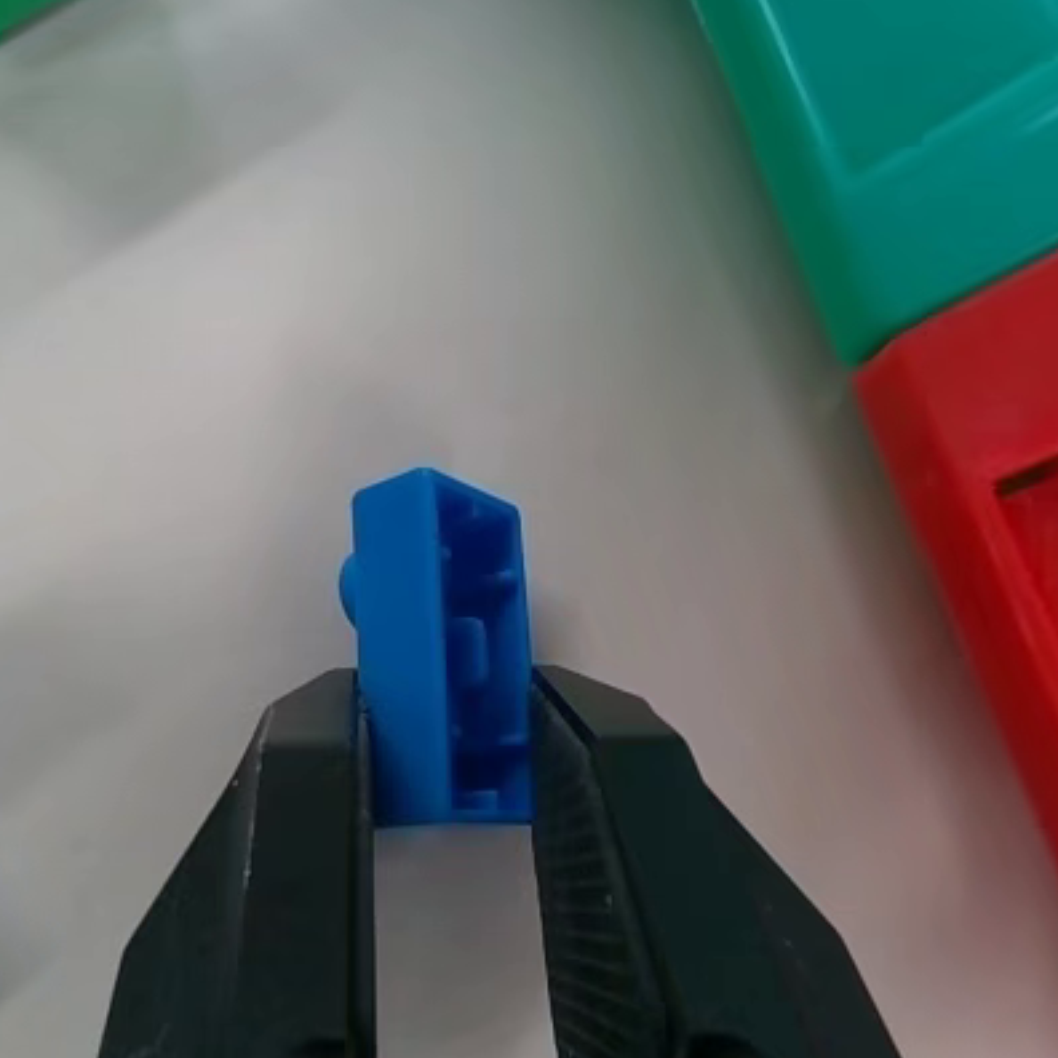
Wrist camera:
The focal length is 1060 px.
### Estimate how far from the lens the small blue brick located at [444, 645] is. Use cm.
10

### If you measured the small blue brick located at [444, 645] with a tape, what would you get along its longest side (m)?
0.03

